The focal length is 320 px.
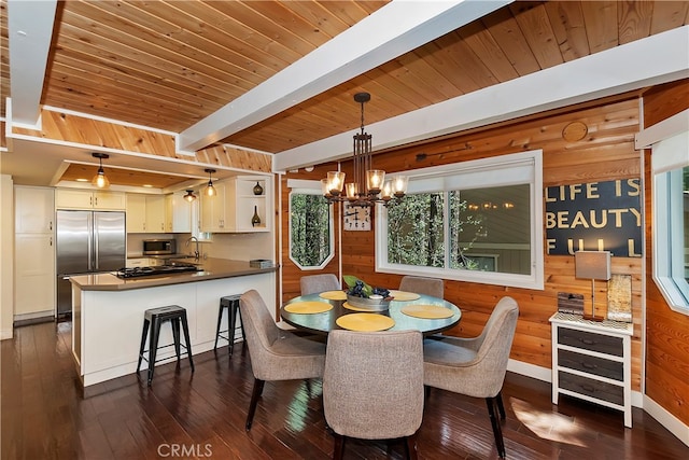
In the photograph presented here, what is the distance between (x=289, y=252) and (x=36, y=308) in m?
4.33

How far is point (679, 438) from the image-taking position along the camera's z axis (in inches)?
84.7

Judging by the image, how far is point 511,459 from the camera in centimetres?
199

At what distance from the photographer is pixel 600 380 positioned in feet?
8.01

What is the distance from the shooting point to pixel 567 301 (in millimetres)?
2867

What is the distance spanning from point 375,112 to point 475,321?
97.3 inches

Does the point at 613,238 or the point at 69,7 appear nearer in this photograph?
the point at 69,7

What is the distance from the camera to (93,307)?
303 centimetres

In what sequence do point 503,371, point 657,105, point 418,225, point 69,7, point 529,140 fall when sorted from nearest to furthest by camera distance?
point 69,7 < point 503,371 < point 657,105 < point 529,140 < point 418,225

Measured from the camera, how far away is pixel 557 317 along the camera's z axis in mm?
2754

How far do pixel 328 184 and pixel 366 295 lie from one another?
0.96 metres

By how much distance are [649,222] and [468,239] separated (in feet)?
5.20

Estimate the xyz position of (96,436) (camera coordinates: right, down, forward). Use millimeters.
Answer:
(-1727, 1438, 2217)

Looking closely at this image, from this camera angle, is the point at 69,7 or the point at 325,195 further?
the point at 325,195

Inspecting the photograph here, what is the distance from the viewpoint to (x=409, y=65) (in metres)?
2.14

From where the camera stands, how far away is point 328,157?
381 centimetres

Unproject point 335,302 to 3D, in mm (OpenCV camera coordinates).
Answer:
(-82, 645, 2850)

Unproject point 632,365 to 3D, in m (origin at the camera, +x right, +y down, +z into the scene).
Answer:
(2.34, 1.10, 2.59)

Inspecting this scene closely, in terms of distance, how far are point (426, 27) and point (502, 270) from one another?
2.80m

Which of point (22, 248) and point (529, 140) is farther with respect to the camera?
point (22, 248)

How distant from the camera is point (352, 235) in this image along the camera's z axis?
488 cm

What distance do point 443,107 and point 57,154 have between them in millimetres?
3715

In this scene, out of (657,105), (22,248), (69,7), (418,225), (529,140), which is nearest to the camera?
(69,7)
